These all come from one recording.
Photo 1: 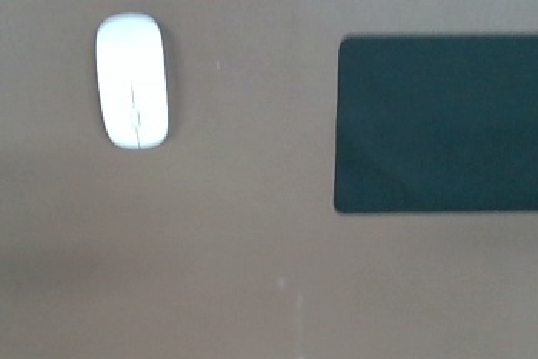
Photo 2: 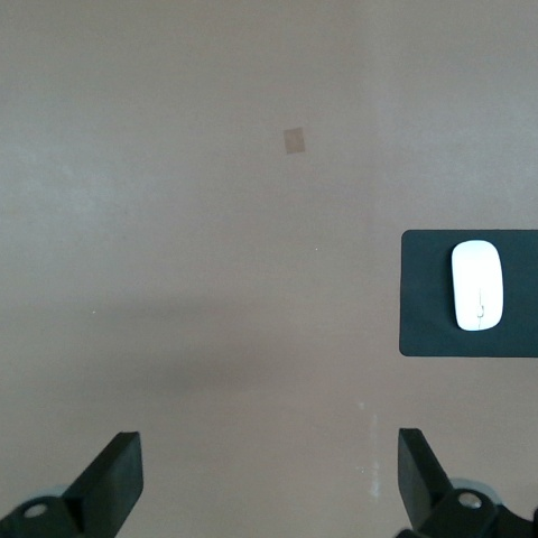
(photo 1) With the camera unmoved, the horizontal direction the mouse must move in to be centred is right.
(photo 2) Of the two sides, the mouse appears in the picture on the right.
